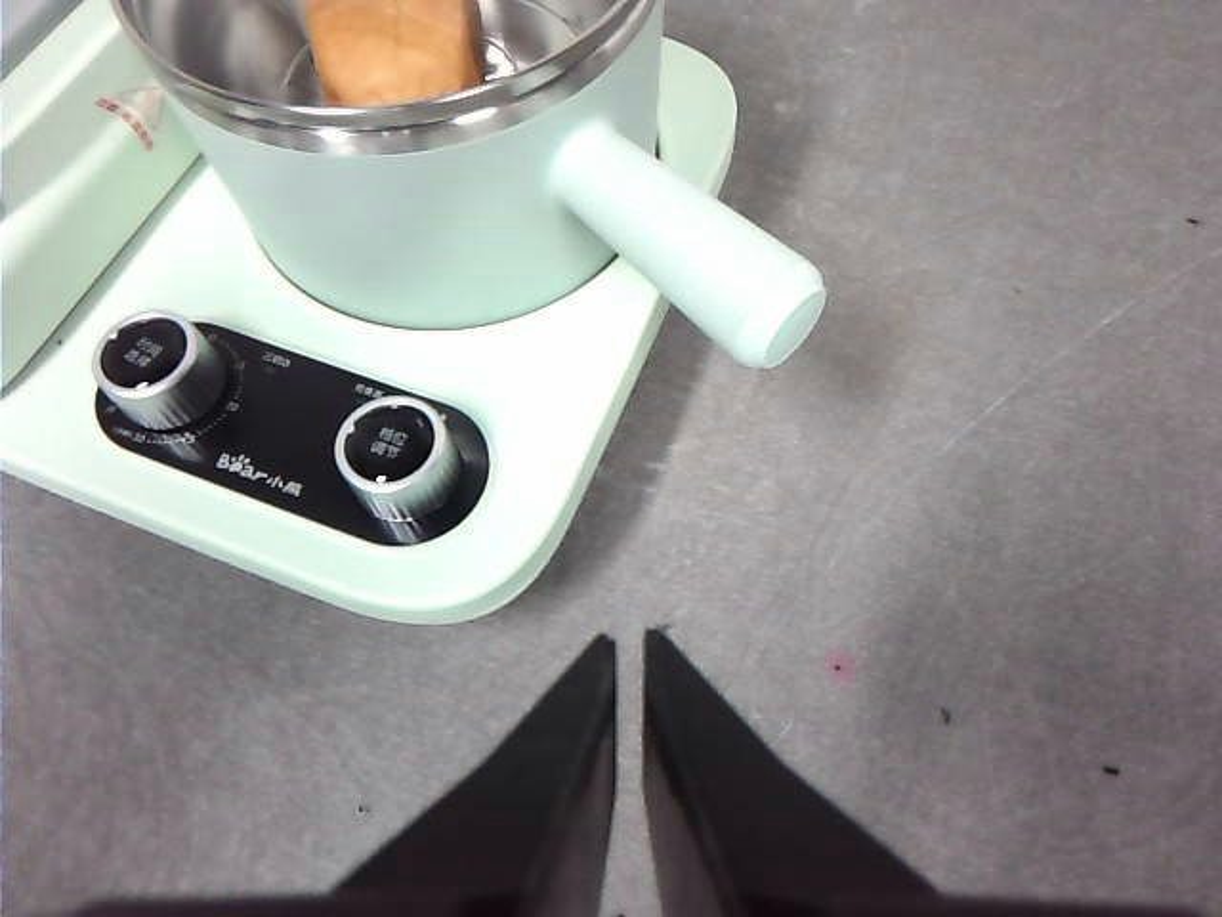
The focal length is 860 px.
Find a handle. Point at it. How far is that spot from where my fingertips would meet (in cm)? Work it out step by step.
Where the fingertips would meet: pixel (633, 662), depth ≈ 12.3 cm
Handle: pixel (749, 291), depth ≈ 22.1 cm
Forward = object depth - fingertip depth = 22.1 - 12.3 = 9.8 cm
Right of the fingertips ≈ 3.1 cm
Down from the fingertips ≈ -7.2 cm
Total distance = sqrt(forward^2 + right^2 + down^2) = sqrt(9.8^2 + 3.1^2 + (-7.2)^2) = 12.5 cm
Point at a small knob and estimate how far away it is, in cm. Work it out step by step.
Position in the image: (159, 367)
Edges: (116, 327), (203, 413)
Span in the image = sqrt((203 - 116)^2 + (413 - 327)^2) = 122 px
Physical span ≈ 3.8 cm
Depth = focal length * physical span / span in the image = 860 * 3.8 / 122 = 26.8 cm
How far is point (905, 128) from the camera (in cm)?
41.6
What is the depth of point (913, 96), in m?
0.43
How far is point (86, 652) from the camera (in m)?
0.31
